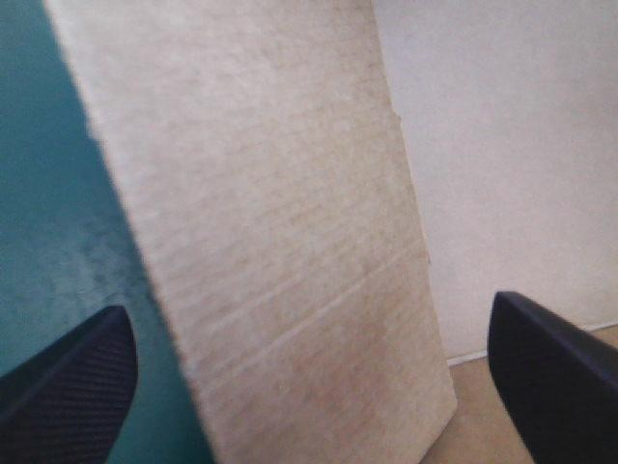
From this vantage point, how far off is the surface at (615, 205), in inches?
8.5 inches
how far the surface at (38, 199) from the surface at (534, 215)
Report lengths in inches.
8.5 inches
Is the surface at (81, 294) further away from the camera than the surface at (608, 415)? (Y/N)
Y
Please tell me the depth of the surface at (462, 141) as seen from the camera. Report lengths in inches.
8.2 inches
